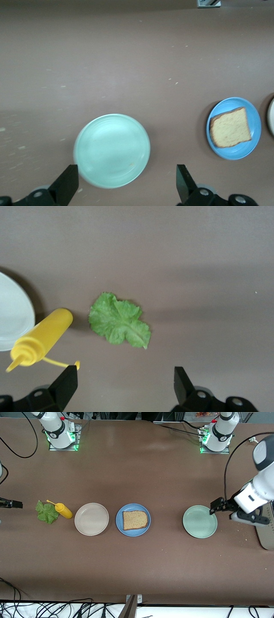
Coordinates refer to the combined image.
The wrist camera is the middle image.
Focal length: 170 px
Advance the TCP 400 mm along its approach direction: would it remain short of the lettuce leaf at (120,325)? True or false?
false
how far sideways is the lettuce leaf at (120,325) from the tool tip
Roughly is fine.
3 cm to the left or so.
